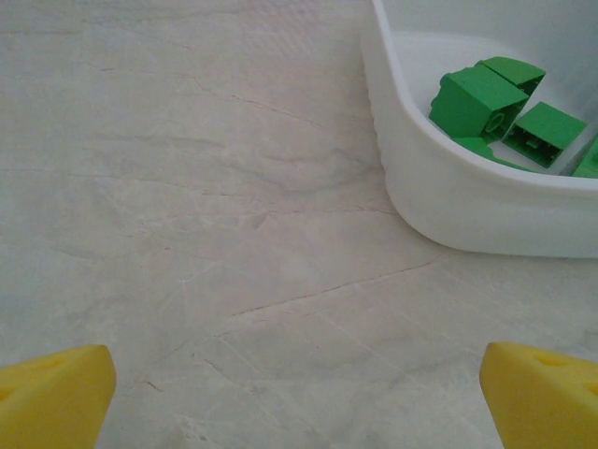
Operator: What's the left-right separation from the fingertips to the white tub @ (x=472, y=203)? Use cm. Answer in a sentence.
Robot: Measured sideways from the fingers, the position of the white tub is 7.0 cm right.
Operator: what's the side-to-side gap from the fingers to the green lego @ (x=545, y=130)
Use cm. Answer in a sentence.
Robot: The side-to-side move that centers the gripper on the green lego @ (x=545, y=130) is 15.2 cm right.
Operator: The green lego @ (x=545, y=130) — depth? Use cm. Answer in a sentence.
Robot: The green lego @ (x=545, y=130) lies at roughly 22.0 cm from the camera.
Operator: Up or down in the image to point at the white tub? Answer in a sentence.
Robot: The gripper, to aim squarely at the white tub, must move in the image up.
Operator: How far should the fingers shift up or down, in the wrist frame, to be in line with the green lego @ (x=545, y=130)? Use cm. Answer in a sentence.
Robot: The vertical component of the green lego @ (x=545, y=130)'s offset from the gripper axis, in the wrist image, is 2.8 cm up.
